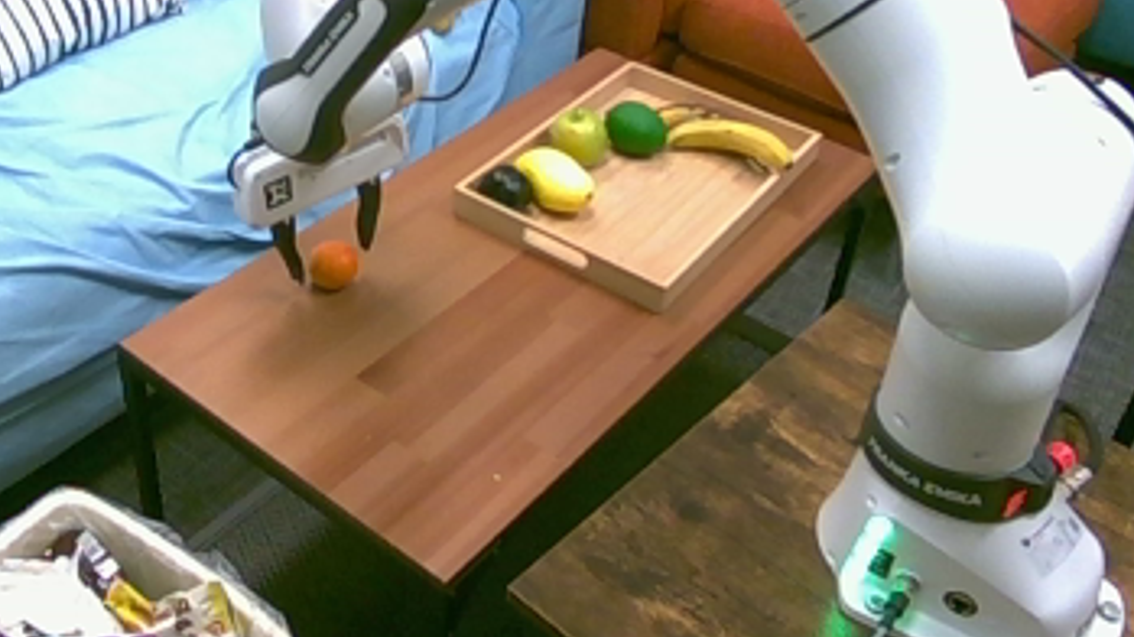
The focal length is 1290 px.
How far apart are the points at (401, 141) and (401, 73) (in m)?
0.20
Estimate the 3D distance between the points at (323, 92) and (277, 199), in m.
0.23
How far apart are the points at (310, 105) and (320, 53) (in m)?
0.05
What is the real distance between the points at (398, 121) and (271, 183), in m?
0.15
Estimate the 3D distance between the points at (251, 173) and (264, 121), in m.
0.14
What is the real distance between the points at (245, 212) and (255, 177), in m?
0.04
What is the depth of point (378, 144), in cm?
135.2
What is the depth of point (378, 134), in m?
1.35
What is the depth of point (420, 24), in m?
1.03
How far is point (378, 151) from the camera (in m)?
1.35
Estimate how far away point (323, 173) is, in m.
1.32
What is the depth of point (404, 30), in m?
1.03
